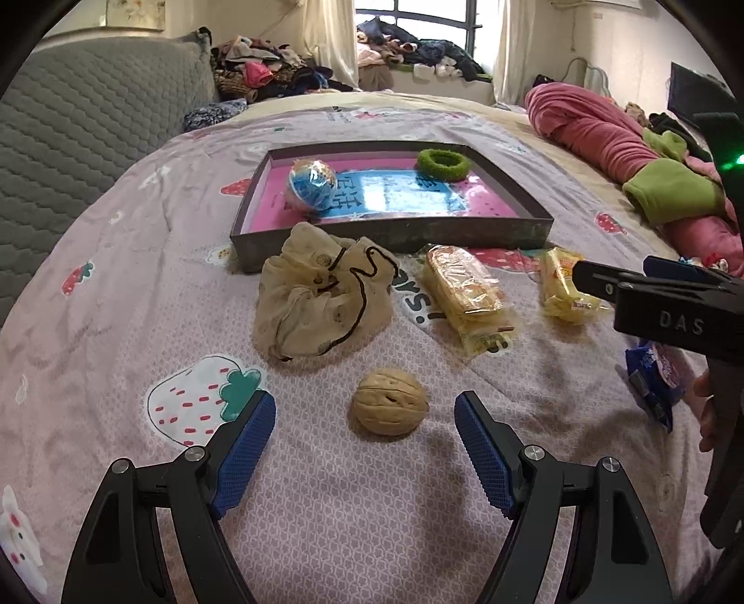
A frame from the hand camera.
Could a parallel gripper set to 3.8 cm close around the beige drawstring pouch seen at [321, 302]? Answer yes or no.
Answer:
no
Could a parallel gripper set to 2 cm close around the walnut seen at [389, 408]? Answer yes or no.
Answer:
no
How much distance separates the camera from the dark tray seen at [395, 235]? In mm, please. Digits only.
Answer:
224
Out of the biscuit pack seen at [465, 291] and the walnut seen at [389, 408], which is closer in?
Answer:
walnut
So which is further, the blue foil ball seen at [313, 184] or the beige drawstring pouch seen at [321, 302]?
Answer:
blue foil ball
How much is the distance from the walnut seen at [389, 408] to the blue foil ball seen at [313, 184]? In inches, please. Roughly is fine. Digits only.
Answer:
8
